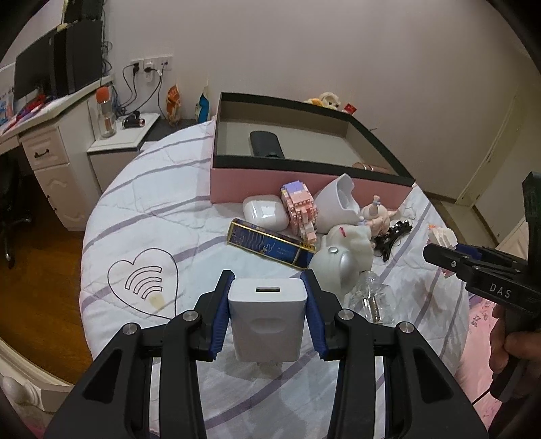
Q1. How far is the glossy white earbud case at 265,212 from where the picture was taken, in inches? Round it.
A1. 8 inches or so.

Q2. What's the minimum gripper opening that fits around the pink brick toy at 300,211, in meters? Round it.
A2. Looks like 0.03 meters.

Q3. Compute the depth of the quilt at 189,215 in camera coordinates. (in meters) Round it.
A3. 0.20 meters.

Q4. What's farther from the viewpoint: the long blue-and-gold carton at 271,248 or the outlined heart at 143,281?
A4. The long blue-and-gold carton is deeper.

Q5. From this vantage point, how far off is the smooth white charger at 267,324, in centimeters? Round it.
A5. The smooth white charger at 267,324 sits about 10 centimeters away.

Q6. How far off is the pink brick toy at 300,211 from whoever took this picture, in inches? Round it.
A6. 7 inches from the camera.

